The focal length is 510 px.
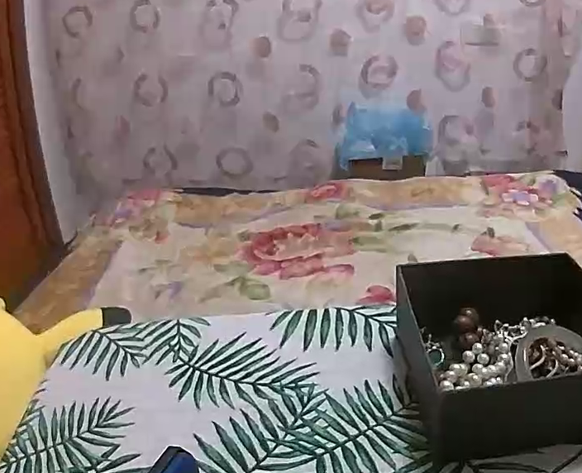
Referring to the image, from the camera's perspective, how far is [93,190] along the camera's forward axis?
2275 mm

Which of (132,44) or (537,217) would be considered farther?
(132,44)

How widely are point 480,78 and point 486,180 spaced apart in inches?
30.13

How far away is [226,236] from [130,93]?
1.15m

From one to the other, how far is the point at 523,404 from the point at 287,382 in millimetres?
158

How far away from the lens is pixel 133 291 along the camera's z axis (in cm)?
103.5

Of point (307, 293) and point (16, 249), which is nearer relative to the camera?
point (307, 293)

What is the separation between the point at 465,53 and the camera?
1.95m

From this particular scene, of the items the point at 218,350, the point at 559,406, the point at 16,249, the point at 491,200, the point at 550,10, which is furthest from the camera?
the point at 550,10

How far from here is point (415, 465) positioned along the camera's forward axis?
0.25 meters

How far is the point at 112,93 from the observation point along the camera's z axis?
2087 millimetres

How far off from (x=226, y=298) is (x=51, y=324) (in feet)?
1.16

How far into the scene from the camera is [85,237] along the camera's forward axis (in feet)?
4.29

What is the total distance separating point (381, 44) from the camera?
6.511 feet

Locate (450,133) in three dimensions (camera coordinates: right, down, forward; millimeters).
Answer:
(663, -454, 2081)

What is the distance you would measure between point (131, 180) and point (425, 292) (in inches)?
82.65

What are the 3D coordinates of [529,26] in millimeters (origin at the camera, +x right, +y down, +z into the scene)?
(943, -921, 1849)

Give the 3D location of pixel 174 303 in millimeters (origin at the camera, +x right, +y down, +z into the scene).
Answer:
(-236, 128, 1000)

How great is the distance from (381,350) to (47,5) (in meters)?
2.28

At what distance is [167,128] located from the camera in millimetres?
2141

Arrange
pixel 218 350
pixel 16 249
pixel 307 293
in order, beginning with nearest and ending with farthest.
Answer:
pixel 218 350 < pixel 307 293 < pixel 16 249

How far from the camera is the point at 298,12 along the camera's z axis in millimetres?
1940

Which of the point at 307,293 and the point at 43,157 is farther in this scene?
the point at 43,157
